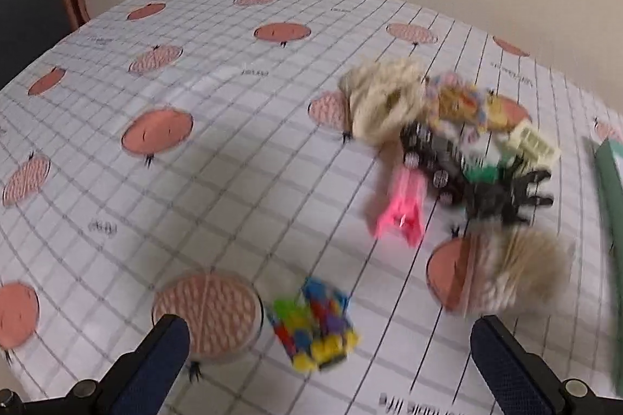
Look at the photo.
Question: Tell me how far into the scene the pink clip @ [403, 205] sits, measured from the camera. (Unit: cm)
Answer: 21.9

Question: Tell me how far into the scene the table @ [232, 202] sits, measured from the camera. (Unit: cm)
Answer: 22.7

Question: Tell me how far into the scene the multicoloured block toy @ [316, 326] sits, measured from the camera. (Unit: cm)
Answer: 18.1

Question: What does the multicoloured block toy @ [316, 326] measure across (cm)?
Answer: 4.4

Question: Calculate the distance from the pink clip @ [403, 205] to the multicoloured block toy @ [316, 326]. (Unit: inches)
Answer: 3.8

